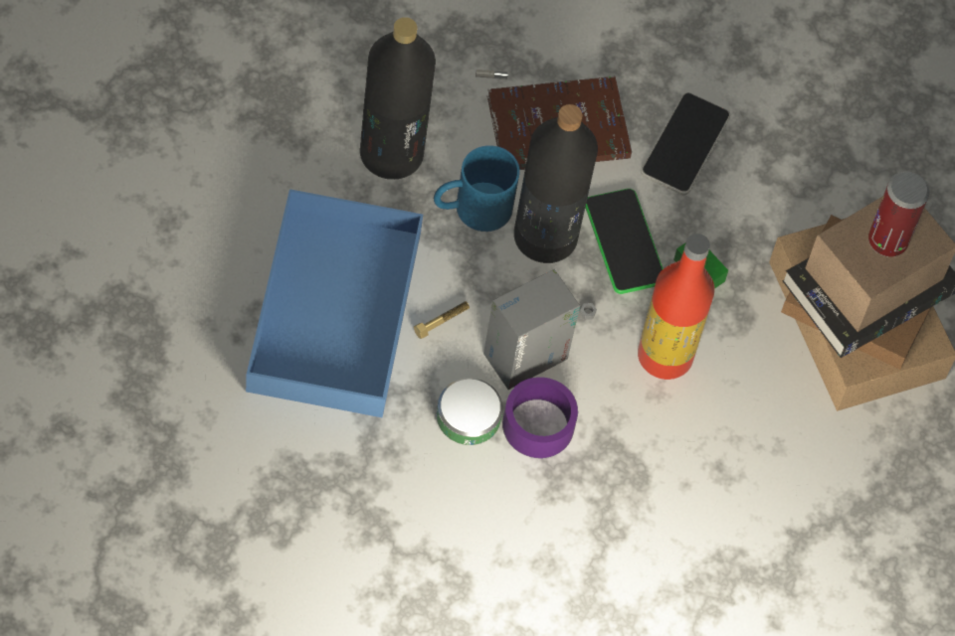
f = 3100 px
- What's the minimum gripper opening that fits around the bin at (334, 303) (meters)?
- 0.18 meters
- The roll of tape at (546, 394) less wide than 0.06 meters? Yes or no?
- no
- How far away from the viewer does the roll of tape at (546, 394) sit (meters)?
- 4.07 meters
- depth from camera for the can at (898, 214)
Answer in meters.
- 3.87 meters
